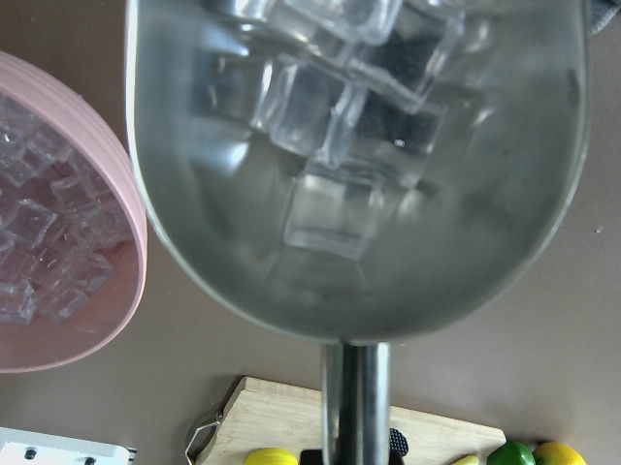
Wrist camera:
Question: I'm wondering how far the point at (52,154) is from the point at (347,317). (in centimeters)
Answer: around 22.3 cm

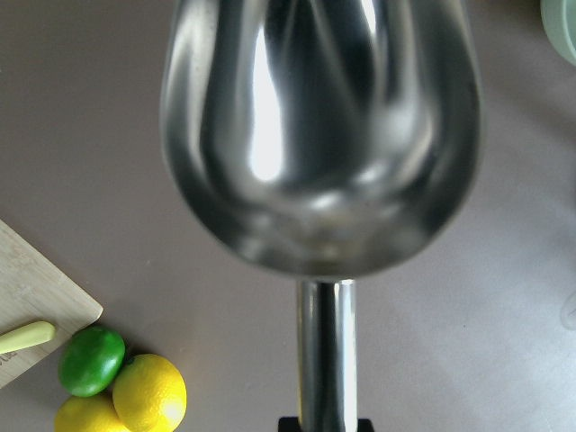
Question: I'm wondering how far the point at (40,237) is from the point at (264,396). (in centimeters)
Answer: around 29.0 cm

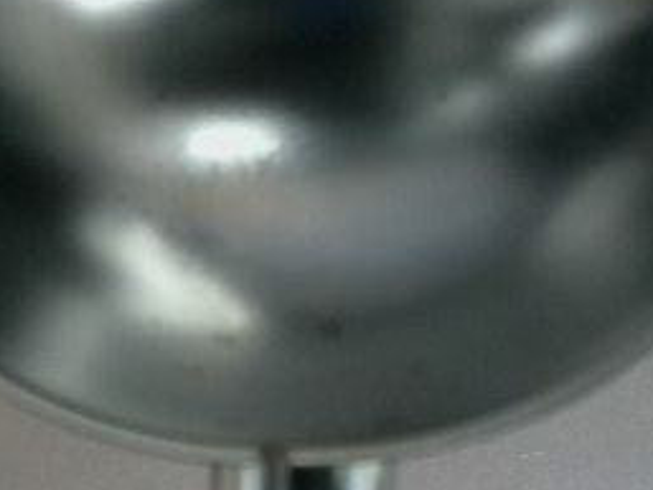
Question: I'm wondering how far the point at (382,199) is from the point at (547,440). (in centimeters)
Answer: around 18.8 cm

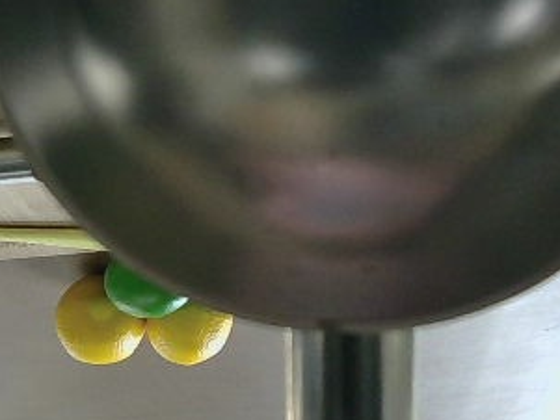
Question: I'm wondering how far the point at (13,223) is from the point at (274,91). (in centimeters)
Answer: around 48.5 cm

